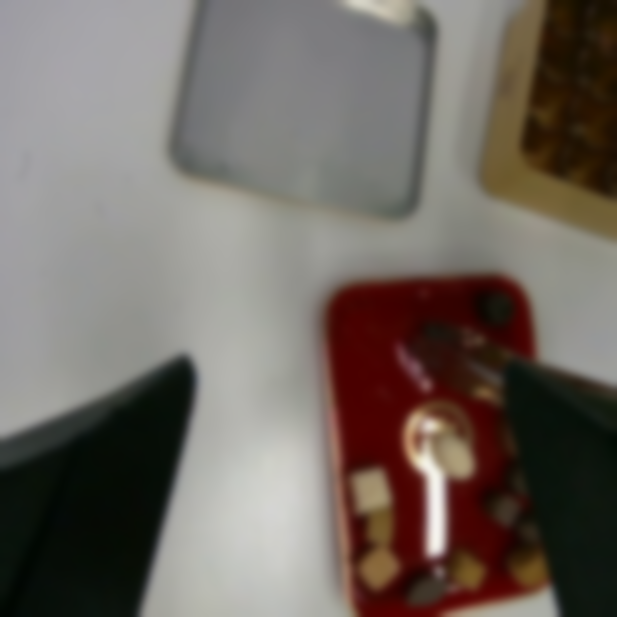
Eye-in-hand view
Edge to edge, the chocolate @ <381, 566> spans 1 inch.
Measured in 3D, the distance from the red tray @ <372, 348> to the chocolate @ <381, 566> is 6 inches.
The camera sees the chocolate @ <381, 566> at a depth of 14 inches.
